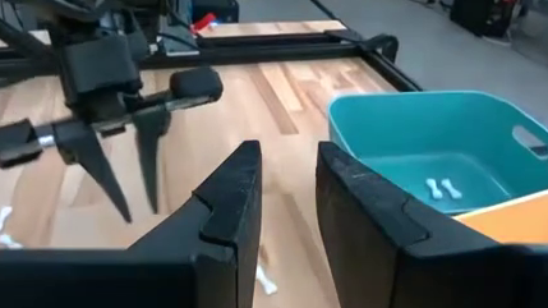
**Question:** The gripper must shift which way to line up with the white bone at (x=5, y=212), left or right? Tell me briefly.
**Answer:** Left, that's it.

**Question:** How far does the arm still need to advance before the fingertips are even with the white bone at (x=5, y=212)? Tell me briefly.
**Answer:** I'd say 21.3 centimeters.

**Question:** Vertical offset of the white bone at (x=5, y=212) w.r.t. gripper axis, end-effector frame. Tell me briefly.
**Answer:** Target offset 17.4 centimeters down.

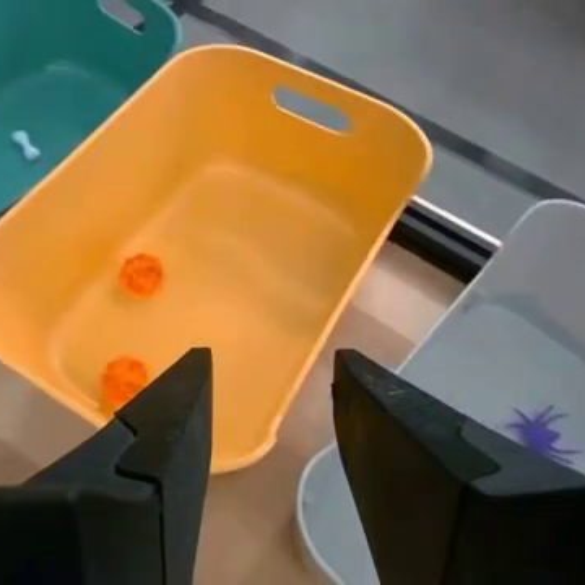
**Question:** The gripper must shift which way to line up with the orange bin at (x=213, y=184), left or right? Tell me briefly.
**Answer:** Left, that's it.

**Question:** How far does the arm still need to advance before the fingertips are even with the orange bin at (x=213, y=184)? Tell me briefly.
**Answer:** I'd say 23.5 centimeters.

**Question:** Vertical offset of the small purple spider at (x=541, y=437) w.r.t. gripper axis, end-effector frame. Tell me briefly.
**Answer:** Target offset 10.3 centimeters down.

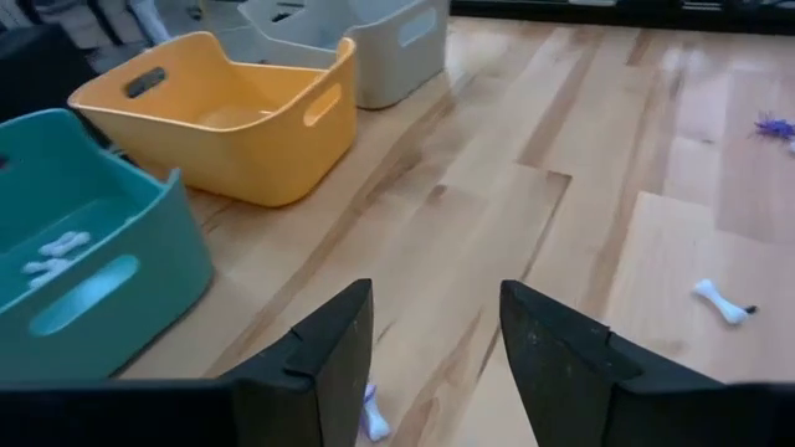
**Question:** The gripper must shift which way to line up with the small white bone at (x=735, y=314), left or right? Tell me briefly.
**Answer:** Right, that's it.

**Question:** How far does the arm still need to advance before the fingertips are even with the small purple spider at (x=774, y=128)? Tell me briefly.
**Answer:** I'd say 20.5 centimeters.

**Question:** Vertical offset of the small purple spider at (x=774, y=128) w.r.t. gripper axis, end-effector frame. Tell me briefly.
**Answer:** Target offset 2.4 centimeters up.

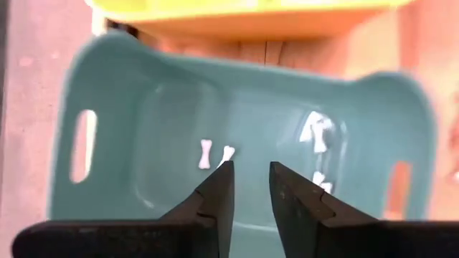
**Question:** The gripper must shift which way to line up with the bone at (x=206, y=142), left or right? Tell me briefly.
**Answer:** Left, that's it.

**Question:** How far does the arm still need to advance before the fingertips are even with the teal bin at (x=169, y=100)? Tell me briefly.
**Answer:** I'd say 10.3 centimeters.

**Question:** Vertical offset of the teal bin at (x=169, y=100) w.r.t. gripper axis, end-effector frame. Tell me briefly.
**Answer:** Target offset 1.1 centimeters up.

